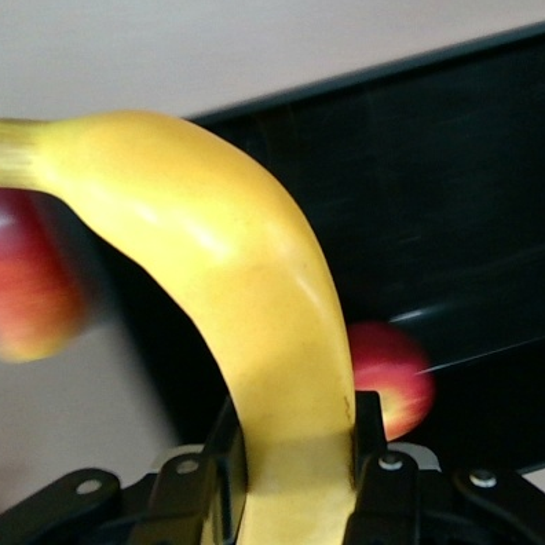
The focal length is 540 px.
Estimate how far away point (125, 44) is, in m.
0.294
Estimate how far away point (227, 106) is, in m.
0.311
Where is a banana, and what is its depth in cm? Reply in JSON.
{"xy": [172, 194], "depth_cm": 12.7}
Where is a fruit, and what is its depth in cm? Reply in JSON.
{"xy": [390, 362], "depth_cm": 33.1}
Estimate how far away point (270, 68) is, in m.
0.307
